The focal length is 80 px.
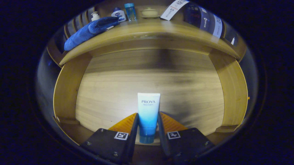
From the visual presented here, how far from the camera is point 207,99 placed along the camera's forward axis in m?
0.151

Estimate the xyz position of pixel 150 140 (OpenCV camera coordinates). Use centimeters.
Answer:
(0.3, 12.8, 11.1)

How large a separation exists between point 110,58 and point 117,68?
0.073m

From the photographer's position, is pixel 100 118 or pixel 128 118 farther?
pixel 100 118

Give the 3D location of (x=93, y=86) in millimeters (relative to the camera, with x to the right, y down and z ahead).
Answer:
(-175, 4, 193)

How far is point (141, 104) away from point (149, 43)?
212 millimetres

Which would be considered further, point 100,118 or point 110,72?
point 110,72

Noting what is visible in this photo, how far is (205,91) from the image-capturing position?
0.528 feet

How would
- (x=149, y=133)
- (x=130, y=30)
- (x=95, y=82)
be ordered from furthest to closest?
(x=95, y=82) → (x=149, y=133) → (x=130, y=30)

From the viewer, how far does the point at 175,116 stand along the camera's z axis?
5.71 inches

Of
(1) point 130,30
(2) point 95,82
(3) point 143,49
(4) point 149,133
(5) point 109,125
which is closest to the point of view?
(1) point 130,30

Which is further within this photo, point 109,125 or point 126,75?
point 126,75

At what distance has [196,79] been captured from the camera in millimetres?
179

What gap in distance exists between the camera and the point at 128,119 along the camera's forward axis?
4.50 inches

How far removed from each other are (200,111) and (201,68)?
151 mm

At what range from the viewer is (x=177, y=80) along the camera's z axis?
0.183 meters

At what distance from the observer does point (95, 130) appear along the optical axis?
5.27 inches

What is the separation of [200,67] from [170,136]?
236 mm

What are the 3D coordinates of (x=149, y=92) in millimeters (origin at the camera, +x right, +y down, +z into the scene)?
(2, 18, 174)

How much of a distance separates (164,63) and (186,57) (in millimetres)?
85

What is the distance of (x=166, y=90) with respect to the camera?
0.173 meters

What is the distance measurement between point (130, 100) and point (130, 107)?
19 mm

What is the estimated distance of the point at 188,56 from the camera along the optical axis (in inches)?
8.49
